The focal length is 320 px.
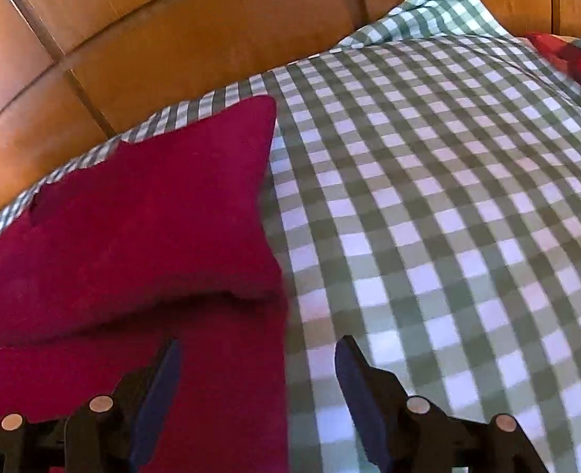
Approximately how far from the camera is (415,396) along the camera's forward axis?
77mm

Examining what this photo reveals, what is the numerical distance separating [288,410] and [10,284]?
277mm

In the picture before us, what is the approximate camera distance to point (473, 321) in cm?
14.1

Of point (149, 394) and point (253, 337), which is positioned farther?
point (253, 337)

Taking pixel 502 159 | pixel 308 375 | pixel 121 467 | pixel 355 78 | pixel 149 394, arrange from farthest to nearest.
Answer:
1. pixel 355 78
2. pixel 502 159
3. pixel 308 375
4. pixel 149 394
5. pixel 121 467

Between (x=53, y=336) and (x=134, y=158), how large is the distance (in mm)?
180

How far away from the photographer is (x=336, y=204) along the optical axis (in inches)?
8.04

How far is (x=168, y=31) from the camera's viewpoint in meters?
0.342

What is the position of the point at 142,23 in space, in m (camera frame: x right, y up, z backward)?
(-0.181, 0.286, -0.324)

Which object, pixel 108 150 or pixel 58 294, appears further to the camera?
pixel 108 150

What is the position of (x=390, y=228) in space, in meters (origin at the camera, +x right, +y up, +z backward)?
(0.059, 0.005, -0.184)

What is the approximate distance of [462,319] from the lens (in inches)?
5.63

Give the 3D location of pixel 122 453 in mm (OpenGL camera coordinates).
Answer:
(-37, -49, -54)

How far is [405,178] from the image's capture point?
0.205 metres

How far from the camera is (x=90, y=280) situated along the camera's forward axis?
0.593 feet

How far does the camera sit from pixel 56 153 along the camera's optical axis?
0.425 metres

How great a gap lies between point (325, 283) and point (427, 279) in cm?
5.5

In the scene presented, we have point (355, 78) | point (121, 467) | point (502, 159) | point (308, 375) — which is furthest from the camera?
point (355, 78)

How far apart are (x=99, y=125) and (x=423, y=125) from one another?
1.448 feet

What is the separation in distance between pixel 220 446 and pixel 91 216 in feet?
0.690

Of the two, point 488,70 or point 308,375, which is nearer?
point 308,375

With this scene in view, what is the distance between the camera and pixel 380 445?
0.215ft

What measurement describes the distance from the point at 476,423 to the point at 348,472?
0.237ft
